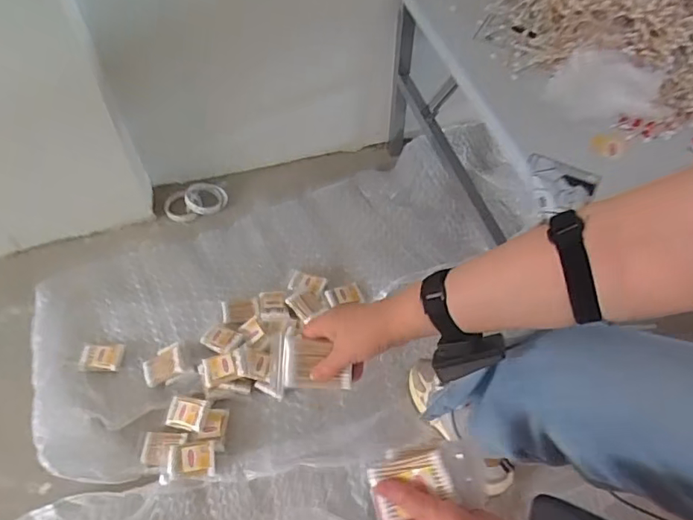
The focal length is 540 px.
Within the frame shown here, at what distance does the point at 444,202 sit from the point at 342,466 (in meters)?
0.626

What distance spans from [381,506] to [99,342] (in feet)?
2.415

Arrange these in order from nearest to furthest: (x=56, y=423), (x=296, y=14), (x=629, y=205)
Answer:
(x=629, y=205)
(x=56, y=423)
(x=296, y=14)

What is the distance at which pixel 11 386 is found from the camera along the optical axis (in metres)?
0.989

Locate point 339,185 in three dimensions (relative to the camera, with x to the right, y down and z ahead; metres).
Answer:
(-0.016, -0.172, 1.254)

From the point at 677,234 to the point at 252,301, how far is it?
2.776 ft

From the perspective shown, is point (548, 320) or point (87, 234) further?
point (87, 234)

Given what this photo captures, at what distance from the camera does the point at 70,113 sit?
1.032 meters

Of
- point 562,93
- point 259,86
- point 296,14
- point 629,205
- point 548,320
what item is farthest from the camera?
point 259,86

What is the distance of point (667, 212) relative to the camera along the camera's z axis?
1.203ft

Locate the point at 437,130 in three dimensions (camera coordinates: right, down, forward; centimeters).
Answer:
(18.4, -26.0, 108.8)

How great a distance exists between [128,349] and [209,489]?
1.027 feet

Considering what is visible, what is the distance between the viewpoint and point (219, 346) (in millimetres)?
1020

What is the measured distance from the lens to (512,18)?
0.909 meters

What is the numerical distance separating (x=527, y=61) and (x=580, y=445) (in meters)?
0.589

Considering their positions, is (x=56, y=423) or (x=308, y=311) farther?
(x=308, y=311)

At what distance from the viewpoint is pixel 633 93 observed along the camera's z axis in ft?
2.578

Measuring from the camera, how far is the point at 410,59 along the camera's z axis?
1.123 meters

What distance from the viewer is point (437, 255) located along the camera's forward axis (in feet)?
3.914

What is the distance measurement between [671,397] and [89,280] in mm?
1027

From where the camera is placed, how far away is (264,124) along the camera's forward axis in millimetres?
1254

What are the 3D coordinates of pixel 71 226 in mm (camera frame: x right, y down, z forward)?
(-599, -74, 1181)
